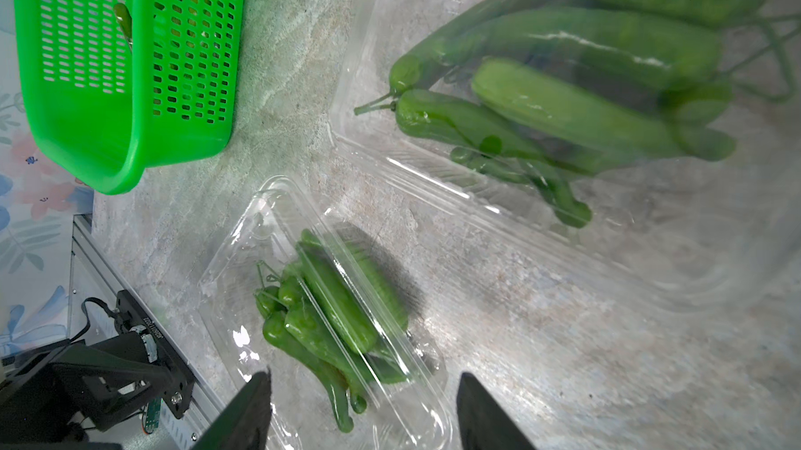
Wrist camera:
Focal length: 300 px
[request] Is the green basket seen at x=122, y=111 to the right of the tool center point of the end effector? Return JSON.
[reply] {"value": false}
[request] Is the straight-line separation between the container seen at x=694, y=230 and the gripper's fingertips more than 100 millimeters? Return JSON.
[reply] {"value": true}
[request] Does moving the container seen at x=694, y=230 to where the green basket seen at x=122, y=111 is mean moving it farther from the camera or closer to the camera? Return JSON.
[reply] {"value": "farther"}
